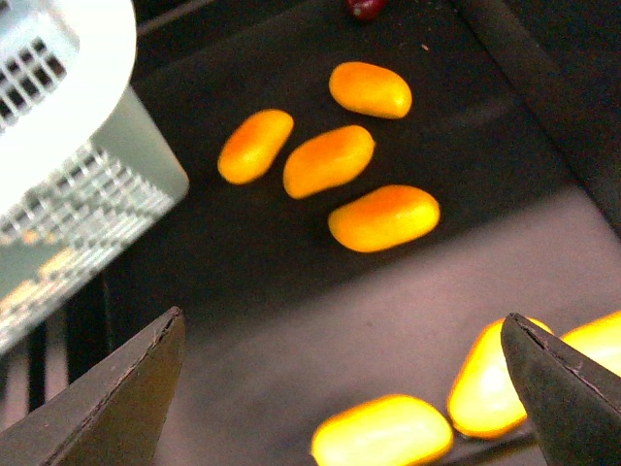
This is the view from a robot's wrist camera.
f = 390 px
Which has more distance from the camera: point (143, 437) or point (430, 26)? point (430, 26)
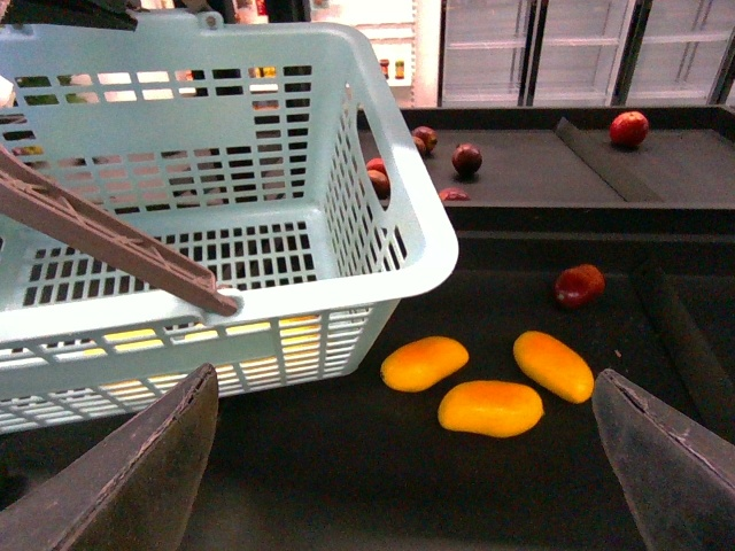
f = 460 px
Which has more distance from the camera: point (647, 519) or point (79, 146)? point (79, 146)
